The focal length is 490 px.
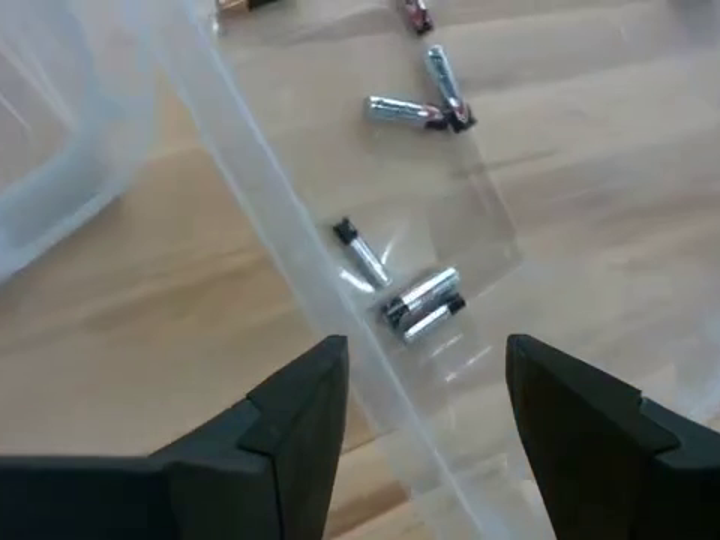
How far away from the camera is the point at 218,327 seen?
253 mm

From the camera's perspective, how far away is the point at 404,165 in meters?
0.285

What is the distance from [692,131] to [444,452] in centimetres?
31.3

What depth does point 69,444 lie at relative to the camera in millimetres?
233

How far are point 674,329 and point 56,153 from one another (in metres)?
0.418

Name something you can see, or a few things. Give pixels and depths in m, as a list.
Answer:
- batteries (431,287): 0.289 m

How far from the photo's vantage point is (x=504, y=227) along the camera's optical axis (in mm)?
309

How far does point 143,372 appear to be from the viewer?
0.795 ft

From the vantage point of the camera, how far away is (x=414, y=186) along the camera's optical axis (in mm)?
288

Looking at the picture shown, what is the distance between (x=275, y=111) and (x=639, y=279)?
0.283m

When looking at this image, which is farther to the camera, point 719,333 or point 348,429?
point 719,333

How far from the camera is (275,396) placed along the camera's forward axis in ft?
0.243

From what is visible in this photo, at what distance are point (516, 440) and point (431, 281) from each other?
0.409 ft

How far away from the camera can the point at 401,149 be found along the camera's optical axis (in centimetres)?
28.4

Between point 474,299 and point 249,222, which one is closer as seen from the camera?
point 249,222

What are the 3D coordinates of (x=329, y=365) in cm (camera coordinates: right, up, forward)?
(-0.5, -1.7, 8.6)

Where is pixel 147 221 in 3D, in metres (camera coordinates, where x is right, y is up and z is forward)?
(-0.103, 0.024, 0.242)

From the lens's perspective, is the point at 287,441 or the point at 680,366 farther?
the point at 680,366
